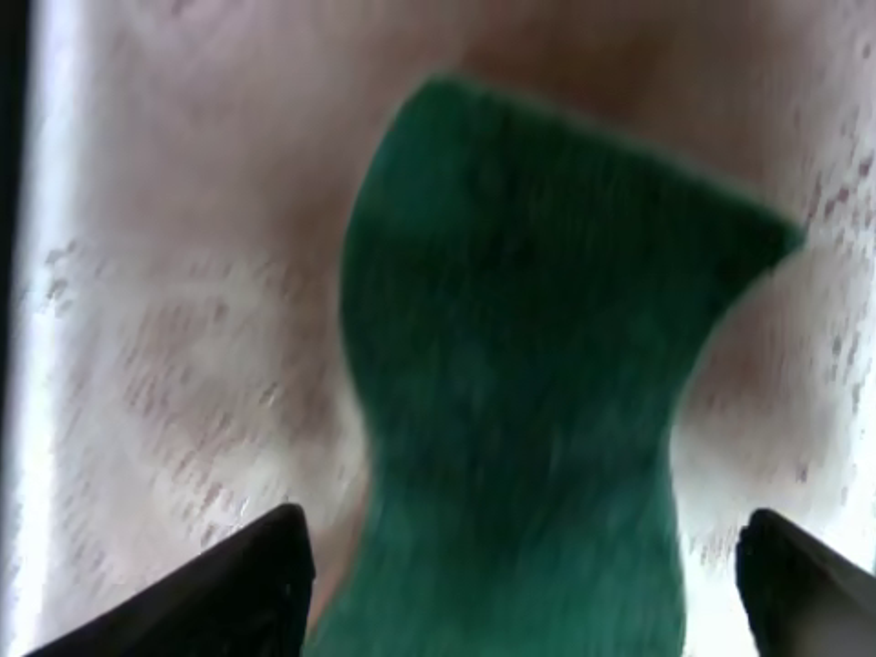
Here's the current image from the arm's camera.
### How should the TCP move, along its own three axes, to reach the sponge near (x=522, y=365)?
right 0.0 inches, up 0.9 inches and forward 0.6 inches

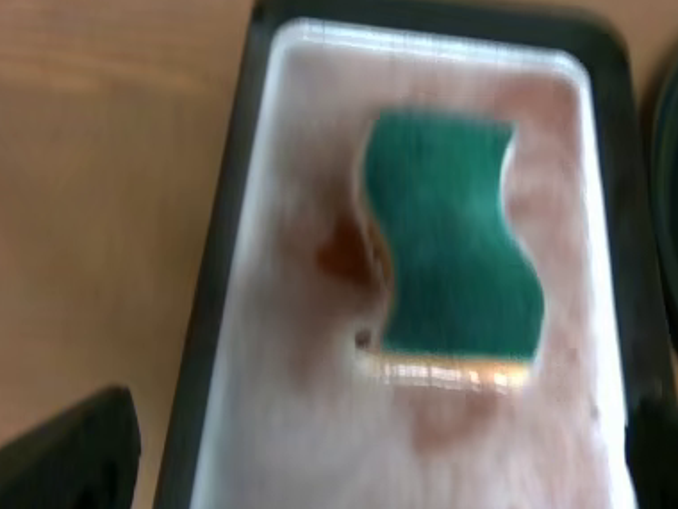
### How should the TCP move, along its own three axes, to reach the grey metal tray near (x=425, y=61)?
right 0.9 inches, up 0.3 inches and forward 9.8 inches

